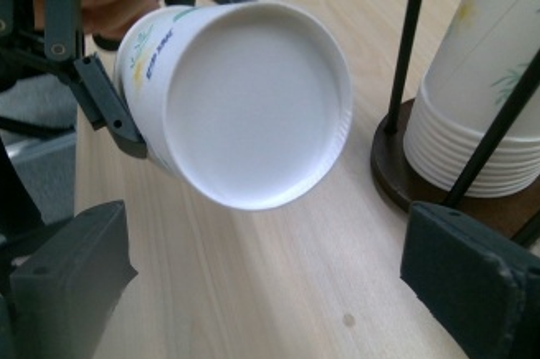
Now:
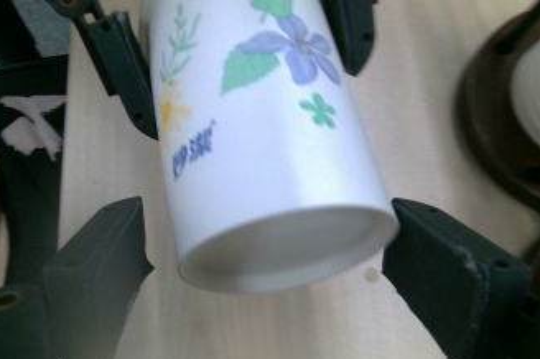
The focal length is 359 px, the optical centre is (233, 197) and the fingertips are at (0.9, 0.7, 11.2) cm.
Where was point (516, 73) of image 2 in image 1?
[404, 144]
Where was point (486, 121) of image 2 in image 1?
[395, 178]
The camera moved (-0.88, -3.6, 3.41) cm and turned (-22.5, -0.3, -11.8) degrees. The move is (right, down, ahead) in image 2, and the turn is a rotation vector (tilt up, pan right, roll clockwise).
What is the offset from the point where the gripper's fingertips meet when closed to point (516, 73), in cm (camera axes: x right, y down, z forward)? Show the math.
Match in image 1: (404, 144)
Lens distortion: small
Without the rotation = (404, 144) rotated by (22.5, 0.3, 11.8) degrees = (452, 28)
Shift in x = 452 - 516 = -64 px
Pixels from centre = 452 - 233 = 219 px
Depth = (focal length · move right - pixels from centre · move ahead) / shift = (359 · (-0.88) - 219 · 3.41) / (-64) = (-315.92 - 746.79) / (-64) = -1062.71 / (-64) = 16.6 cm
Right of the camera = (x - centre x) · depth / focal length = (516 - 233) · 16.6 / 359 = 13.1 cm
Down from the camera = (y - centre y) · depth / focal length = (73 - 197) · 16.6 / 359 = -5.7 cm
Offset = (right, down, depth) - fingertips = (13.1, -5.7, 16.6) - (0.9, 0.7, 11.2) = (12.2, -6.4, 5.4) cm
Between the fingers? no
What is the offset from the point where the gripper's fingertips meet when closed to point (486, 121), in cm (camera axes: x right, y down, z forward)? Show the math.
Match in image 1: (395, 178)
Lens distortion: small
Without the rotation = (395, 178) rotated by (22.5, 0.3, 11.8) degrees = (427, 66)
Shift in x = 427 - 486 = -59 px
Pixels from centre = 427 - 233 = 194 px
Depth = (focal length · move right - pixels from centre · move ahead) / shift = (359 · (-0.88) - 194 · 3.41) / (-59) = (-315.92 - 661.54) / (-59) = -977.46 / (-59) = 16.6 cm
Right of the camera ≈ 11.9 cm
Down from the camera ≈ -3.6 cm
Offset = (right, down, depth) - fingertips = (11.9, -3.6, 16.6) - (0.9, 0.7, 11.2) = (11.0, -4.3, 5.4) cm
Between the fingers? no
